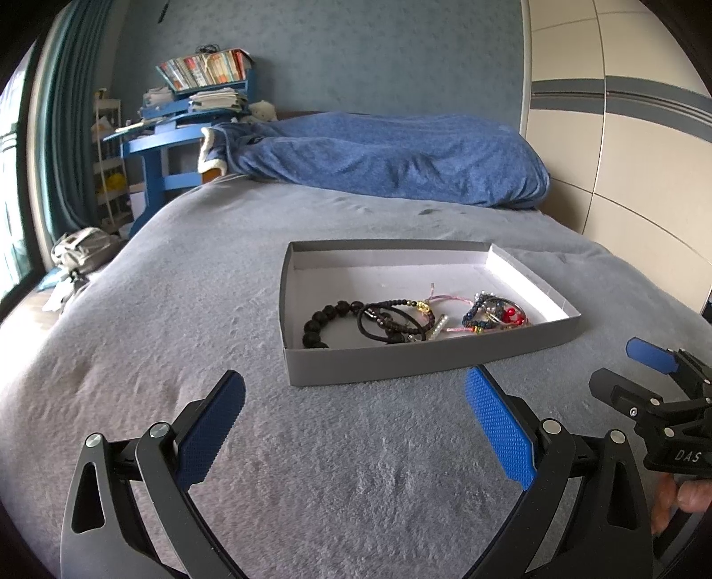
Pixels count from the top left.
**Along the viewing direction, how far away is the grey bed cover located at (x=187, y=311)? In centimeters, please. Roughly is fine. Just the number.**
24

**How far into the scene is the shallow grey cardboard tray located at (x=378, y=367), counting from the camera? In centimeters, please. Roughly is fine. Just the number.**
18

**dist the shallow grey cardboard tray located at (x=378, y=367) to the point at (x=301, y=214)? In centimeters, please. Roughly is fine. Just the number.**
44

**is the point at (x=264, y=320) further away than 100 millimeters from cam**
yes

